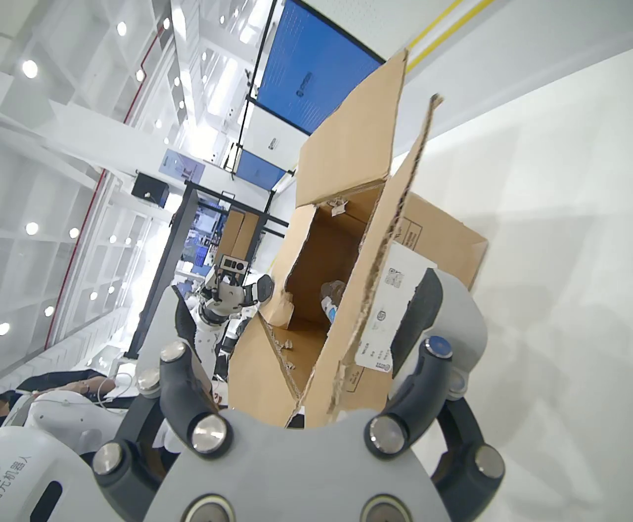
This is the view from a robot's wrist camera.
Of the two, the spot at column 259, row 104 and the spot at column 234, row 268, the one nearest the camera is the spot at column 234, row 268.
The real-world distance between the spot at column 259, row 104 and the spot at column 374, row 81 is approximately 3113 millimeters.
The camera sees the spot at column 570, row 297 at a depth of 198 millimeters.
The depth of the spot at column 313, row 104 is 2626 millimeters.
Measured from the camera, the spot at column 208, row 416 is 58 millimeters away.
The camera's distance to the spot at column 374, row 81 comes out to 253 millimeters.
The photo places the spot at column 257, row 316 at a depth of 498 millimeters.
